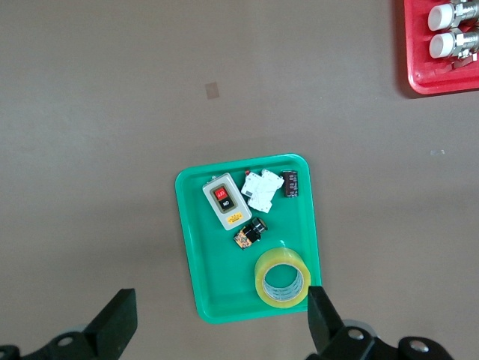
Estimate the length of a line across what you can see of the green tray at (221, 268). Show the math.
Physical size ~ 26.5 cm
Opposite edges: (186, 248), (315, 229)
Size in the image = sqrt((315 - 186)**2 + (248 - 229)**2) = 130 px
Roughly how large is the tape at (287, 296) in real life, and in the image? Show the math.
Physical size ~ 11.9 cm
Opposite edges: (282, 247), (282, 307)
Size in the image = 307 - 247 = 60 px
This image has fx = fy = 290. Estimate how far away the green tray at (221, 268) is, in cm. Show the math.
Distance = focal length * physical size / size in the image = 290 * 26.5 / 130 = 59.1 cm
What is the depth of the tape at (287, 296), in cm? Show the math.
Distance = focal length * physical size / size in the image = 290 * 11.9 / 60 = 57.5 cm
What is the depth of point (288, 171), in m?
0.57
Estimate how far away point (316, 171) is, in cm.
59.2
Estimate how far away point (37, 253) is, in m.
0.61
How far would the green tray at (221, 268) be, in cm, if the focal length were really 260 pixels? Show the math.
Distance = focal length * physical size / size in the image = 260 * 26.5 / 130 = 53.0 cm
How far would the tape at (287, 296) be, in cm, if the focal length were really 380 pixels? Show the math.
Distance = focal length * physical size / size in the image = 380 * 11.9 / 60 = 75.4 cm
